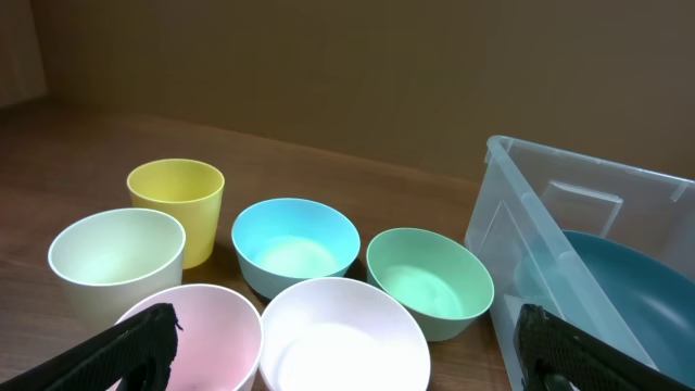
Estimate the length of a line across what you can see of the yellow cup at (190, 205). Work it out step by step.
Physical size ≈ 8.6 cm
Opposite edges: (154, 161), (214, 235)
Size in pixels = √((214 − 154)² + (235 − 161)²) = 95 px
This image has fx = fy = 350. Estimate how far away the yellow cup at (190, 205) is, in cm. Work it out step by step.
Depth = focal length × physical size / size in pixels = 350 × 8.6 / 95 = 31.7 cm
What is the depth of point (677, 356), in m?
0.32
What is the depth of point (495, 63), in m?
0.54
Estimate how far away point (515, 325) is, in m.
0.30
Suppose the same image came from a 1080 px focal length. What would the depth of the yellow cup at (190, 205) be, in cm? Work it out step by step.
Depth = focal length × physical size / size in pixels = 1080 × 8.6 / 95 = 97.8 cm
